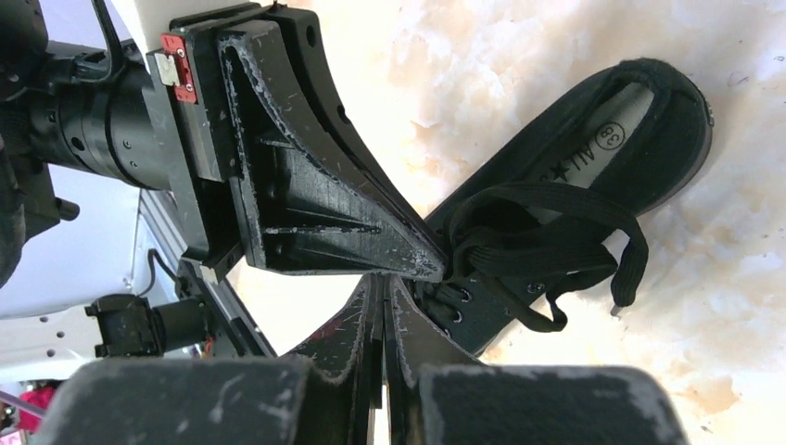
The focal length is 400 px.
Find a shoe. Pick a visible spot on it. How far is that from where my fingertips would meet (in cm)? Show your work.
Where the fingertips would meet: pixel (382, 280), depth ≈ 14.9 cm
Shoe: pixel (582, 166), depth ≈ 17.0 cm
Ahead = object depth − fingertip depth = 17.0 − 14.9 = 2.1 cm
Right of the fingertips ≈ 8.5 cm
Down from the fingertips ≈ -4.6 cm
Straight-line distance = √(ahead² + right² + down²) = √(2.1² + 8.5² + (-4.6)²) = 9.9 cm
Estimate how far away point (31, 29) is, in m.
0.145
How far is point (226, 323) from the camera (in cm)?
52.3
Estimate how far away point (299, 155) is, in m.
0.155
